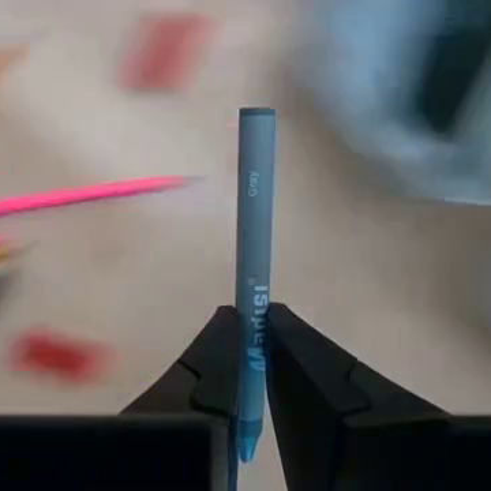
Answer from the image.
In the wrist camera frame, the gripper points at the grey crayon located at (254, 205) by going up.
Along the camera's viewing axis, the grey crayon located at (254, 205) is 3.8 inches out.
